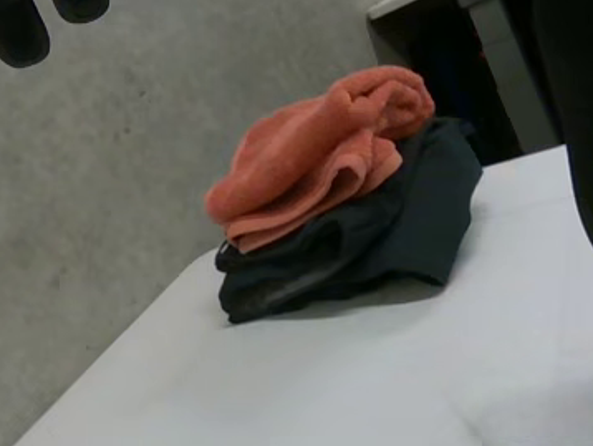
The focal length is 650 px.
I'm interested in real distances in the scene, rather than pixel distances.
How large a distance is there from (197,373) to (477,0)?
1.312 metres

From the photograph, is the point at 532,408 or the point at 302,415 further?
the point at 302,415

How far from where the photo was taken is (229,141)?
43.06 inches

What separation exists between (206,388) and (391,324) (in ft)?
0.577

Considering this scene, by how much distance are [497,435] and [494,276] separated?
174mm

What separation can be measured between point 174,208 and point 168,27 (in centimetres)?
30.3

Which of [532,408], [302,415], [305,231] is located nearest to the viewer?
[532,408]

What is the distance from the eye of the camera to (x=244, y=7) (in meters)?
1.226

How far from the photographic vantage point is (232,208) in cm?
61.7

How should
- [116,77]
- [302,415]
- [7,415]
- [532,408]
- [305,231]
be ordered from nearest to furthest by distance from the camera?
[532,408] → [302,415] → [305,231] → [7,415] → [116,77]

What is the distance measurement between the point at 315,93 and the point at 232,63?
0.274 meters

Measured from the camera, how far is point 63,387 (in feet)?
2.411

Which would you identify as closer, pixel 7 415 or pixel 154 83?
pixel 7 415

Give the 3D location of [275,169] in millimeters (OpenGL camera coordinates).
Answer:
(-19, 47, -571)

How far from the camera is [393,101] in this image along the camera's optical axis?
57.7cm

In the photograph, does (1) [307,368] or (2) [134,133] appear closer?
(1) [307,368]

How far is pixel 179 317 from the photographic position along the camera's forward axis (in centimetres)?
77.2

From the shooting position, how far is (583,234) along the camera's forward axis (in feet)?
1.700

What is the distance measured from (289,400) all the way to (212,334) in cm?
19.7

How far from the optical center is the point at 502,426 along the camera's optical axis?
376 mm

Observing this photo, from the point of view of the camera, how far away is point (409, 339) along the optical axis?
49.6cm

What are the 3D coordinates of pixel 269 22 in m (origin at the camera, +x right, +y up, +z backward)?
(-0.055, 0.402, -1.288)

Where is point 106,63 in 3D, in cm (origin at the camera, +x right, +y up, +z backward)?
(-26.8, 22.5, -90.0)
